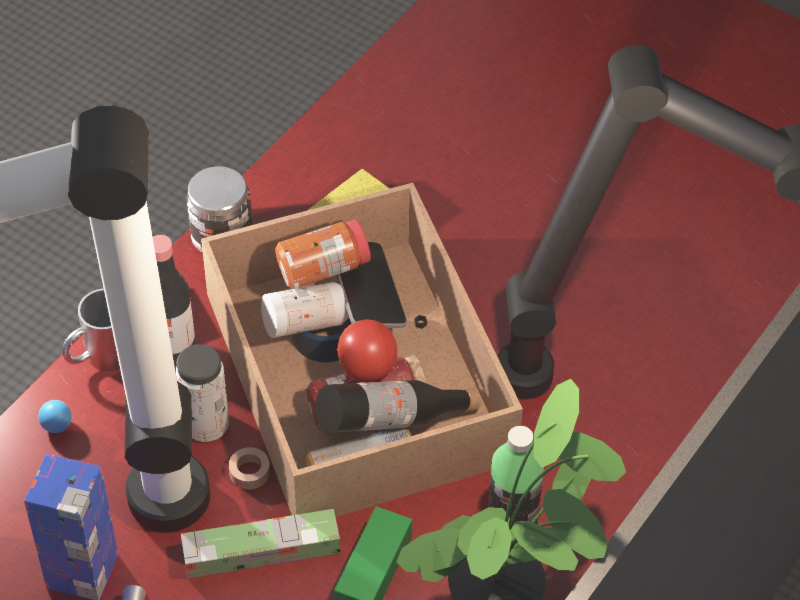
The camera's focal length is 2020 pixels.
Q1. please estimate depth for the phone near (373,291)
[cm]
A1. 268 centimeters.

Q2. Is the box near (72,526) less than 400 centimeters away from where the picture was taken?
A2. Yes.

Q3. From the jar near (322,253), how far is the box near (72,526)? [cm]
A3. 52 centimeters.

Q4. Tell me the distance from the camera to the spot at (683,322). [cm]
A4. 276 centimeters.

